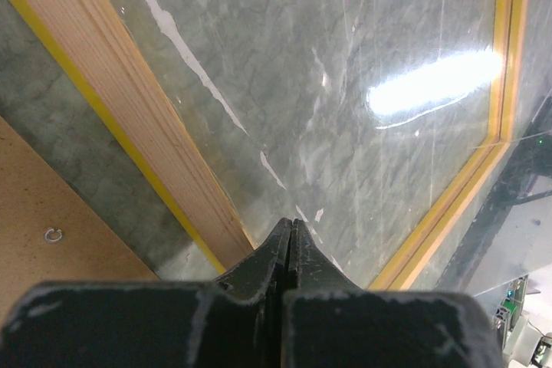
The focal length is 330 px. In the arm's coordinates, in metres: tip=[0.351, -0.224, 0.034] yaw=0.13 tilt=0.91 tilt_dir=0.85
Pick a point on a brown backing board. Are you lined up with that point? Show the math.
Brown backing board: pixel (31, 202)
Spot straight below the gripper: (261, 209)
Gap right in the image ≈ -0.086 m
Gap up in the image ≈ 0.028 m
Image right, in the arm's axes = (cos(yaw), sin(yaw)) = (cos(0.13), sin(0.13)) = (0.992, 0.130)
Image up, in the arm's axes = (-sin(yaw), cos(yaw)) = (-0.130, 0.992)
Move = gap right × image right + gap up × image up = -0.086 × (0.992, 0.130) + 0.028 × (-0.130, 0.992) = (-0.089, 0.017) m
New position = tip + move = (0.351, -0.224) + (-0.089, 0.017) = (0.262, -0.207) m
Length of the move = √((-0.089)² + 0.017²) = 0.091 m
Lined up (within 0.02 m)? 0.091 ≥ 0.02, so no
